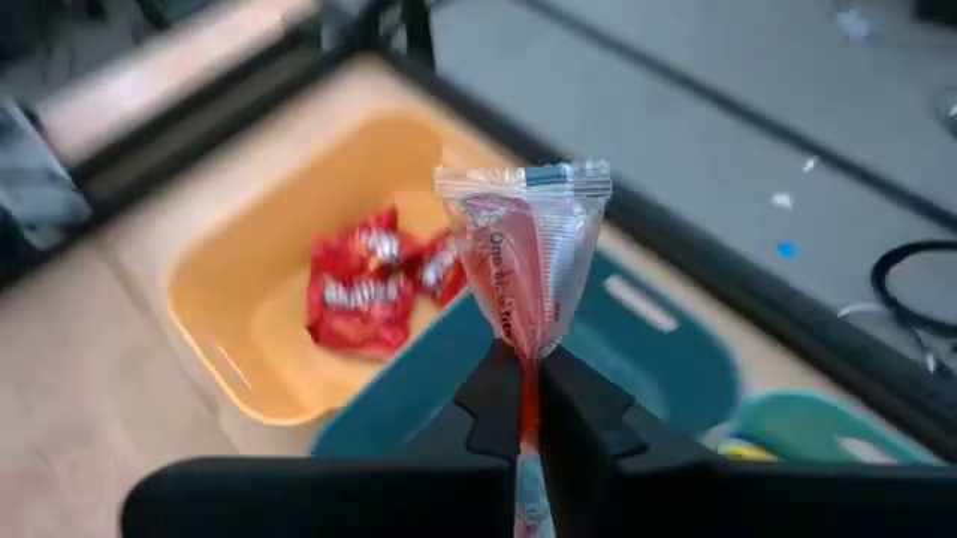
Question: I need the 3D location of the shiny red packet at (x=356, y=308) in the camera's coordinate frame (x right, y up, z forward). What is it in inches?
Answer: -3.4, -1.0, 13.4

